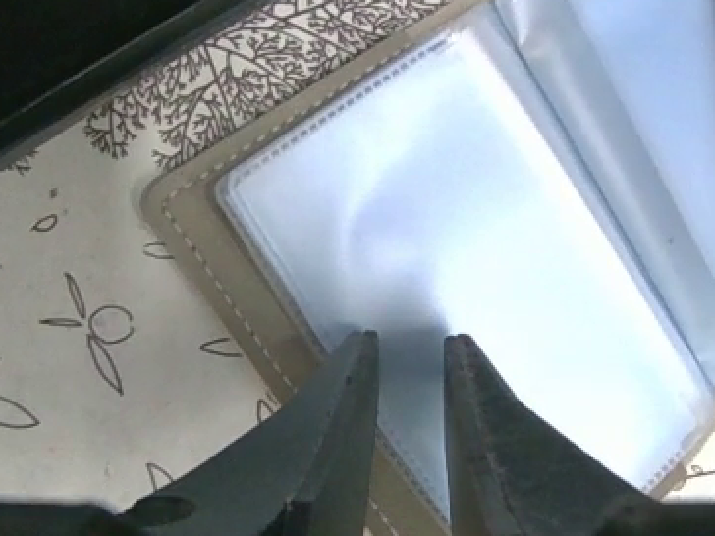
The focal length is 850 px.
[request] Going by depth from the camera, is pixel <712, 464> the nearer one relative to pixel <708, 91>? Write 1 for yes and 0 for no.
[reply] 0
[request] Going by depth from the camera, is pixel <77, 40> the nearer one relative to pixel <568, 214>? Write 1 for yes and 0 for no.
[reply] 1
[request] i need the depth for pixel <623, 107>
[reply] approximately 6.2 inches
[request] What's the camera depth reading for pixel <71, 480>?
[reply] approximately 5.6 inches
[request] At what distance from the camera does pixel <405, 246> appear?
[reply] approximately 6.2 inches
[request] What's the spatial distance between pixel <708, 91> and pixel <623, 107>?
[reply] approximately 0.6 inches
